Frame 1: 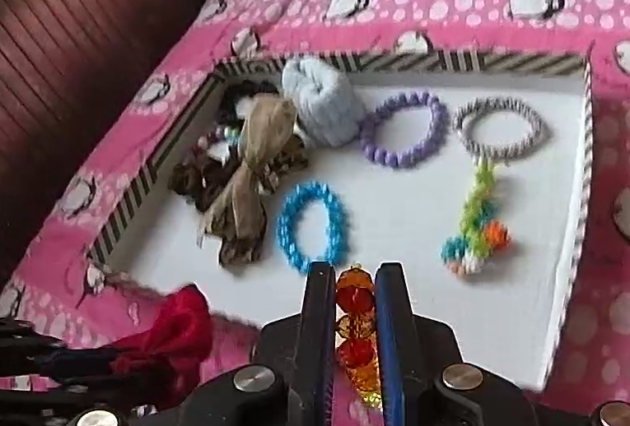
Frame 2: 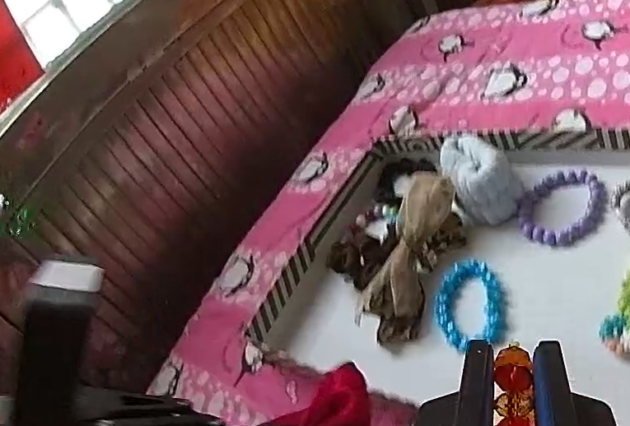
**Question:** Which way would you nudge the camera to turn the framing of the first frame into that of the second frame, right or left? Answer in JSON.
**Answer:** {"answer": "left"}

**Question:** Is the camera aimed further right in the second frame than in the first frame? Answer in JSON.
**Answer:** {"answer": "no"}

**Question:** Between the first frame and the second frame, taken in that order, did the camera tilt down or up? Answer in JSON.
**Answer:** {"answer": "up"}

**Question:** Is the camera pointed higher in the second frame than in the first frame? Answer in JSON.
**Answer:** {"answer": "yes"}

